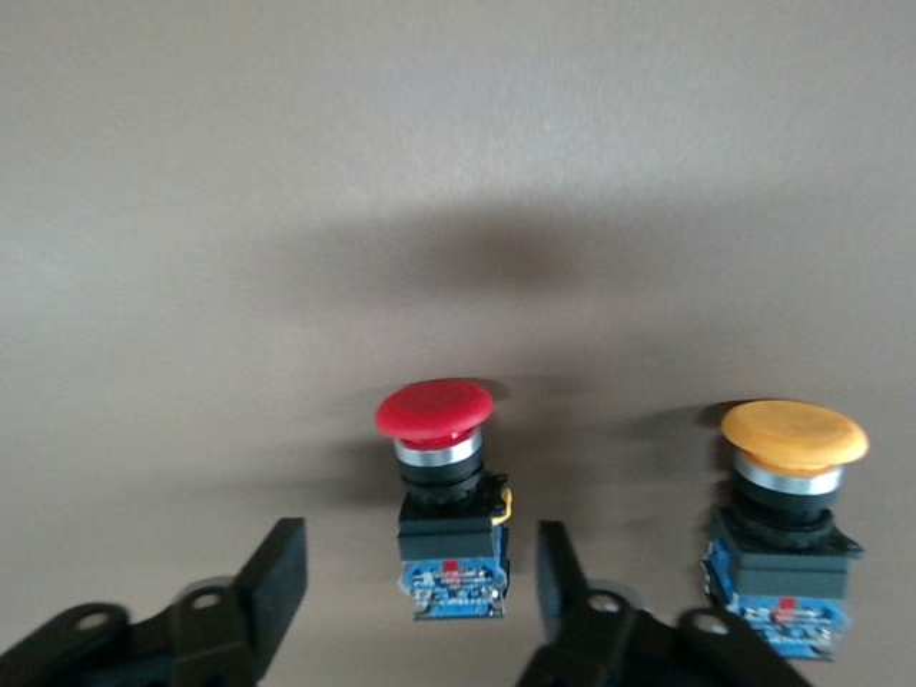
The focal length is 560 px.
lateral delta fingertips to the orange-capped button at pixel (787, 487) 10.8 cm right
